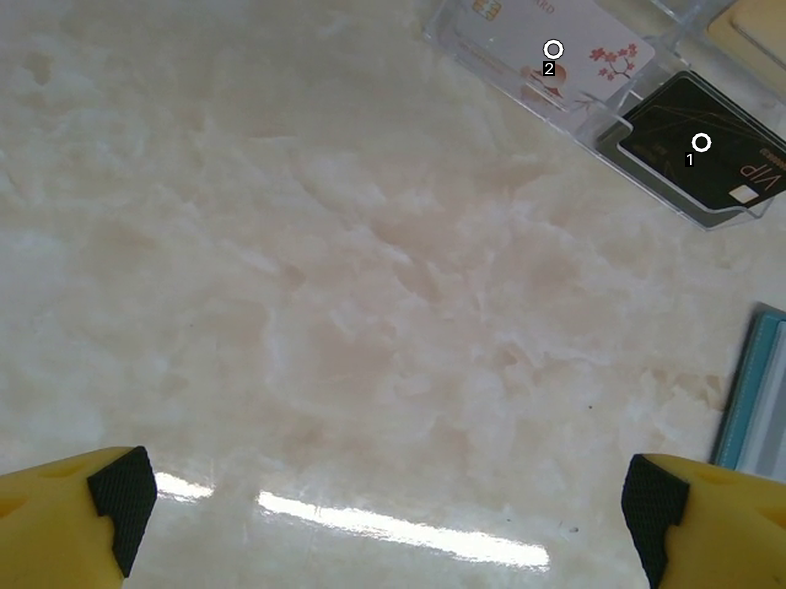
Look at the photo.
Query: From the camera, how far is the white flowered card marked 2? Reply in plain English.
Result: The white flowered card marked 2 lies at roughly 22.7 centimeters from the camera.
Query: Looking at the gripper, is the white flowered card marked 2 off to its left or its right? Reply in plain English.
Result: In the photo, the white flowered card marked 2 is found to the right of the gripper.
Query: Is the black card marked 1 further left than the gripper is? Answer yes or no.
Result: no
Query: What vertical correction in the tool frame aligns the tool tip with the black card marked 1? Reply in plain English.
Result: The TCP, moving up or down in the tool frame to center on the black card marked 1, needs to go 3.7 centimeters up.
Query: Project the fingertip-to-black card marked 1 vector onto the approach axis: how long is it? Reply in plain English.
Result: To be level with the black card marked 1, the gripper must still advance 17.9 centimeters.
